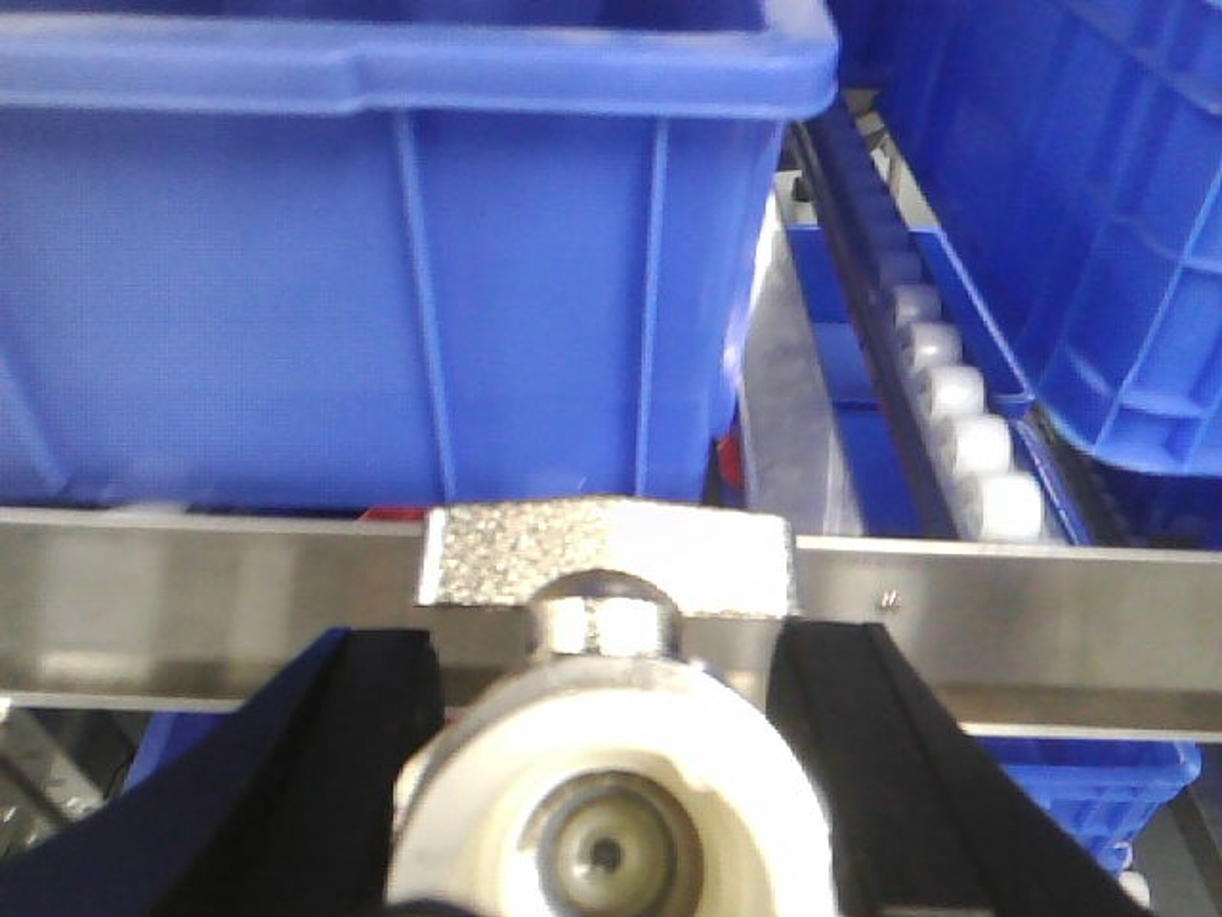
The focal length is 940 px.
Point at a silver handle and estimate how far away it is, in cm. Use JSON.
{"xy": [606, 558], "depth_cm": 10.0}
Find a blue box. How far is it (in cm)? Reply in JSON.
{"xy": [382, 249], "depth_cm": 27.6}
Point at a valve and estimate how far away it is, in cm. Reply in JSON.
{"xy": [611, 795], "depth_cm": 9.4}
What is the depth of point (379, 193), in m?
0.264
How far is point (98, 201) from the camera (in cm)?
26.7
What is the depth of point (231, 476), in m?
0.338
